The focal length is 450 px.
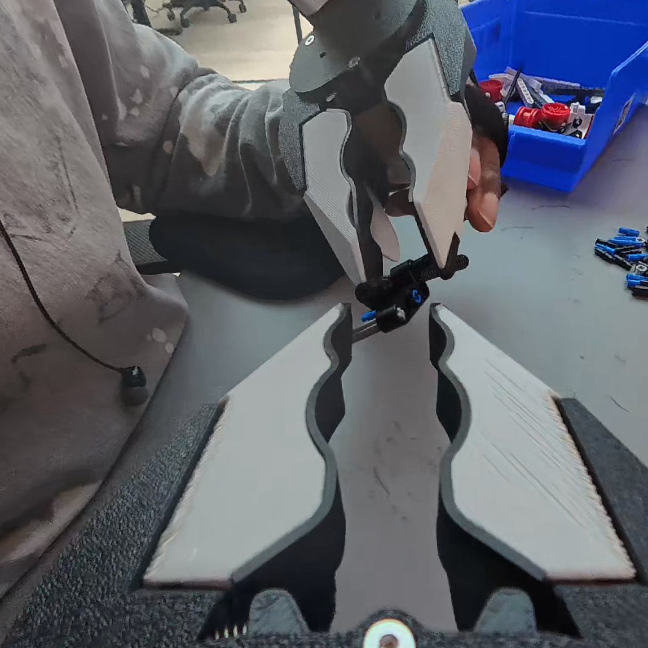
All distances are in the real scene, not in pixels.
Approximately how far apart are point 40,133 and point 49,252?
6.5cm

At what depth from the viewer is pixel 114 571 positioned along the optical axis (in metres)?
0.067

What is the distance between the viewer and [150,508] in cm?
7.5

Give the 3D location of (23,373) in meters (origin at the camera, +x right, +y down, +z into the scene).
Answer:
(-0.139, 0.025, 0.241)

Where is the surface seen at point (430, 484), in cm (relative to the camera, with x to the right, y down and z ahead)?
(5.5, 8.1, 21.7)

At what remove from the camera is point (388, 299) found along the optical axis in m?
0.155

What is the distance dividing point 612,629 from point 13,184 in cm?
29.2

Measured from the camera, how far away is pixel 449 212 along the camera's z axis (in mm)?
158

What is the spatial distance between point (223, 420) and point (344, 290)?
254mm

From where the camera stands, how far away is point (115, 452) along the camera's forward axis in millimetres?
263

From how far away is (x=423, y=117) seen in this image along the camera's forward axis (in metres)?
0.173

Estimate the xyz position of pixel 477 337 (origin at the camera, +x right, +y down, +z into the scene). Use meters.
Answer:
(0.040, 0.004, 0.111)

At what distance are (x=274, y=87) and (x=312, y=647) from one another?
0.371 meters

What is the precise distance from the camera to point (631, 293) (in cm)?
29.3

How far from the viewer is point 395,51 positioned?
0.202 metres

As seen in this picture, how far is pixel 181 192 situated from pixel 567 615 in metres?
0.384

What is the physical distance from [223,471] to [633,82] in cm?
49.4

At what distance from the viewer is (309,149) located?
213mm
